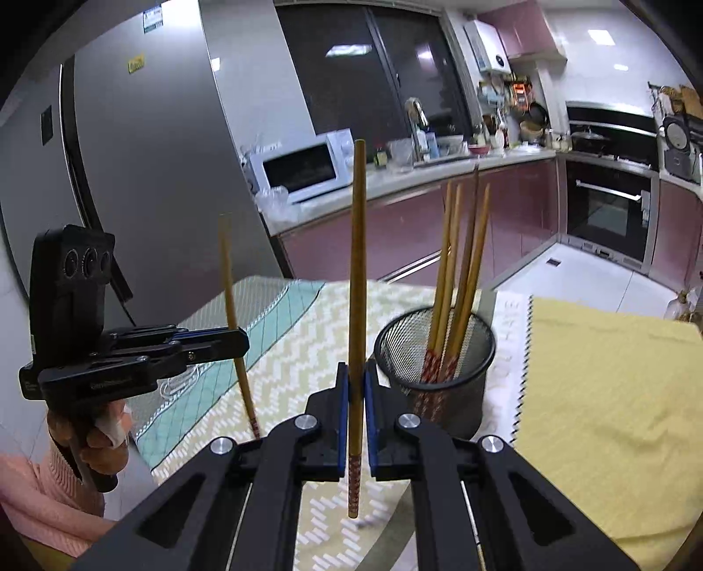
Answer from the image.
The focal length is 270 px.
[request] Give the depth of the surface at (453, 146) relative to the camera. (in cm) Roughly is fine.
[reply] ~156 centimeters.
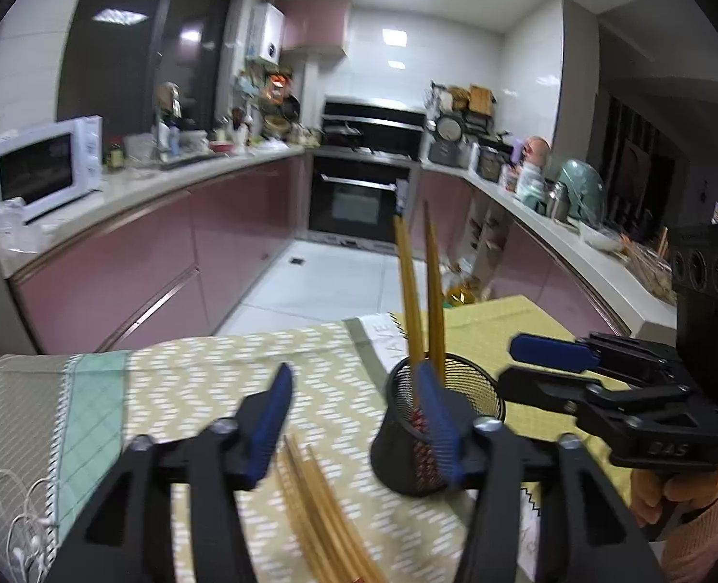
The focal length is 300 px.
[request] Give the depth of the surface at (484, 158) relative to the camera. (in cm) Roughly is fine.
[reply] ~170 centimeters.
